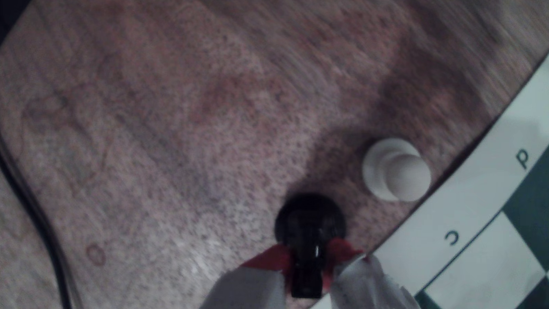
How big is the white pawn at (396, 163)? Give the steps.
True size ≈ 1.9 cm
Endpoints: (396, 200), (397, 138)
Apparent size = √((397 - 396)² + (200 - 138)²) = 62 px
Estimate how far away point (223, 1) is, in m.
0.12
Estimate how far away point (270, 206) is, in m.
0.13
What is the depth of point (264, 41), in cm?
12.6
